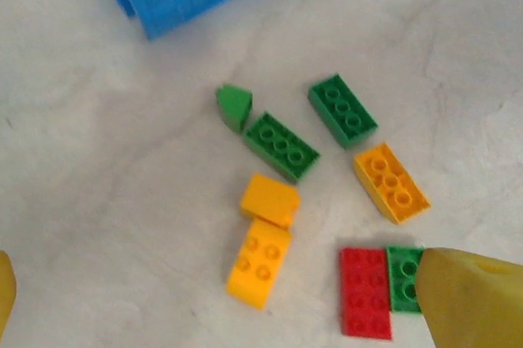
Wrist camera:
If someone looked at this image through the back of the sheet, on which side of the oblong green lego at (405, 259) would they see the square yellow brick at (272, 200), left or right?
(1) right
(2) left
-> (1)
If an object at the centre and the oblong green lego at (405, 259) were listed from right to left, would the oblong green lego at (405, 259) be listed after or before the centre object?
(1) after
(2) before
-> (2)
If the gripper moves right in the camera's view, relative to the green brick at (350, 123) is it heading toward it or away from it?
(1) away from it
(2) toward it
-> (2)
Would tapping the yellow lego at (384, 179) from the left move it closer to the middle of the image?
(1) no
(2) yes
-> (1)
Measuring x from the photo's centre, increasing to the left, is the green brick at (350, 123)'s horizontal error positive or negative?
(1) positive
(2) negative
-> (2)
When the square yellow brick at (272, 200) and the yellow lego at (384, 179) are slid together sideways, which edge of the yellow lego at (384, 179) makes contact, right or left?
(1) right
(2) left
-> (2)
